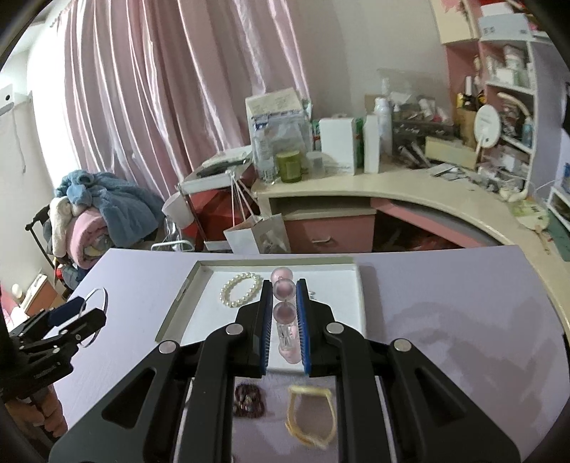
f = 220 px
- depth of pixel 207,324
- 31.3 centimetres
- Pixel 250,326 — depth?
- 7.9 centimetres
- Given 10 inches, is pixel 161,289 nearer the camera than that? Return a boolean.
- False
